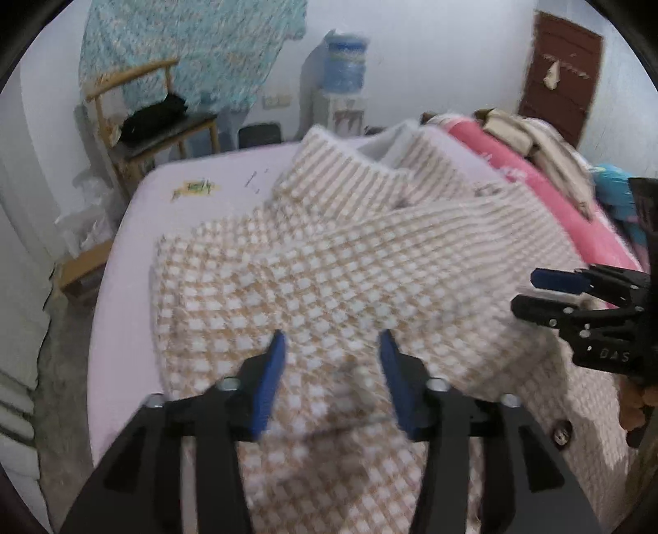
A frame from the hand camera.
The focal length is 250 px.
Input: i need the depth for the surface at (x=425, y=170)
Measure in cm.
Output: Around 25.4cm
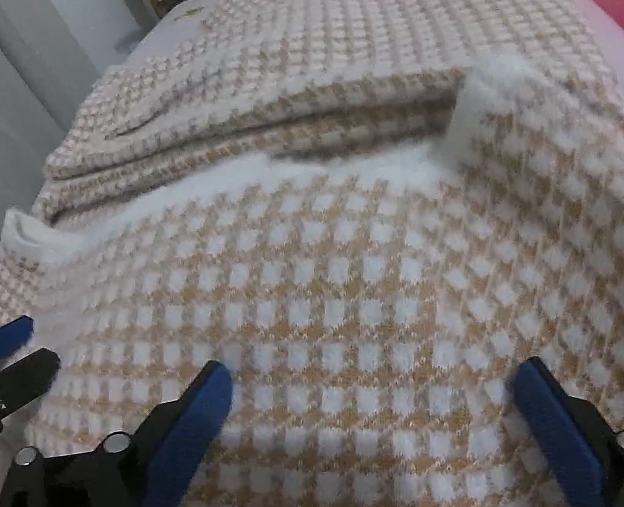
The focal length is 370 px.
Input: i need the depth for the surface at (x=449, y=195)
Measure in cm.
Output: Around 11.5cm
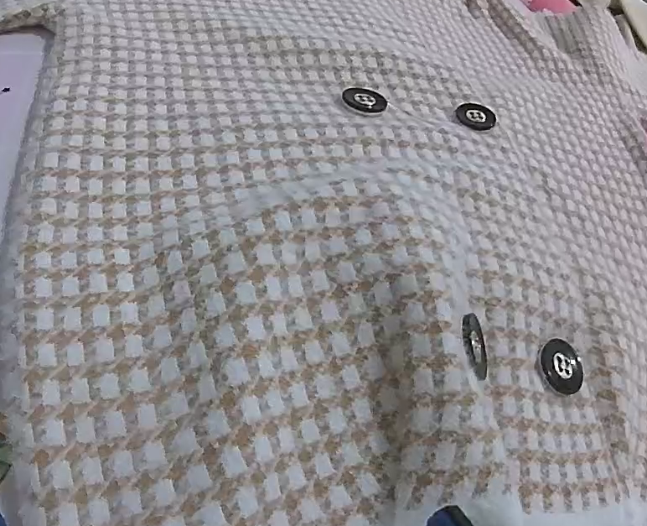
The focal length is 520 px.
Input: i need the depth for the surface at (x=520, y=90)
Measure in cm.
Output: Around 37.6cm
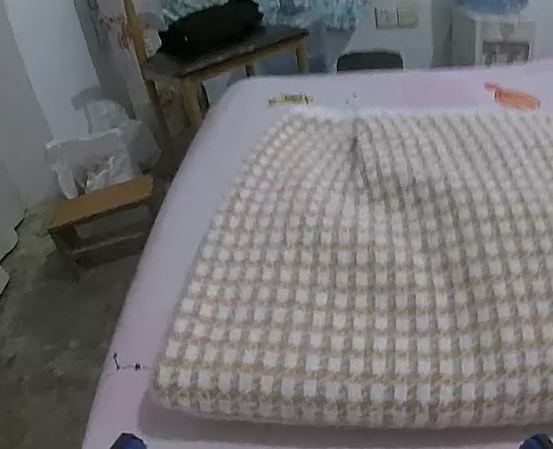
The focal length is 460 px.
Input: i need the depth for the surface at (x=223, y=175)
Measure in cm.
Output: Around 47.1cm
